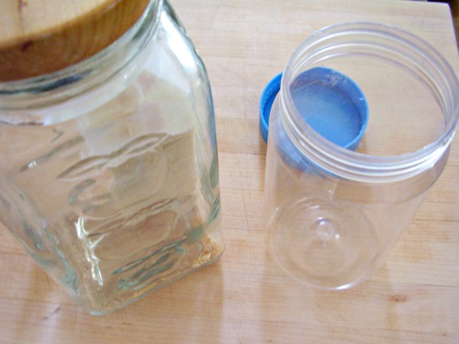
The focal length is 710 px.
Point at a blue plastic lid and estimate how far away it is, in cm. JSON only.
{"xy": [322, 105], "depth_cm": 58.1}
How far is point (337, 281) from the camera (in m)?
0.535
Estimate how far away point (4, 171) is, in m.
0.428
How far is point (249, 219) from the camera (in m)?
0.551
